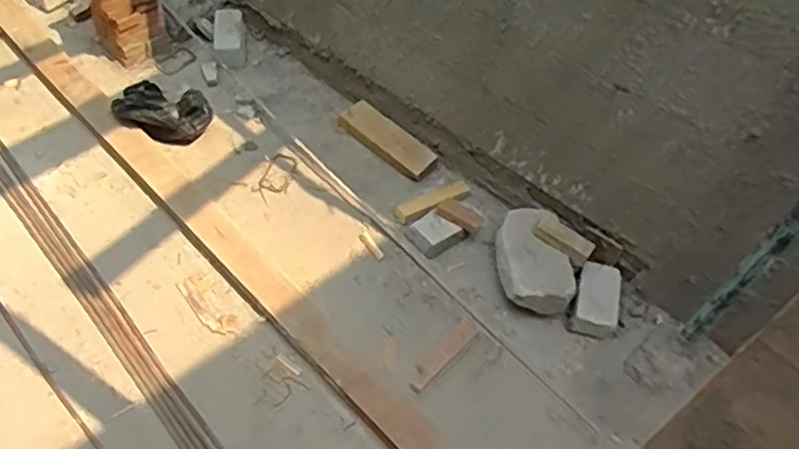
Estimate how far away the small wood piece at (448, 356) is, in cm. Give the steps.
Edges: (410, 387), (474, 325)
True size ~ 22.0 cm
Size in pixels = sqrt((474 - 410)**2 + (387 - 325)**2) = 89 px
Focal length ~ 680 px
Distance from the camera = focal length * true size / size in pixels = 680 * 22.0 / 89 = 168.1 cm
